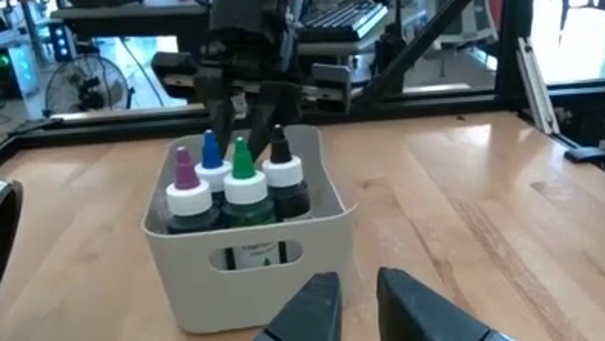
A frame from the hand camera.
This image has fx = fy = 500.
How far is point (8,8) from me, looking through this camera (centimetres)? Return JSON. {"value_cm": 415.6}
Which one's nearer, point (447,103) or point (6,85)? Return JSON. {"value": "point (447,103)"}
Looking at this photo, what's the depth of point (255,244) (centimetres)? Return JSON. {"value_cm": 30.3}
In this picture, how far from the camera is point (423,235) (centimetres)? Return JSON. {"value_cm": 44.1}
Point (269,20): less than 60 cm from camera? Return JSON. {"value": true}
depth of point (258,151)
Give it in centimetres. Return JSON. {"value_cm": 43.3}
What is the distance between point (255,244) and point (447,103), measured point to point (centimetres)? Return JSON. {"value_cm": 54.0}
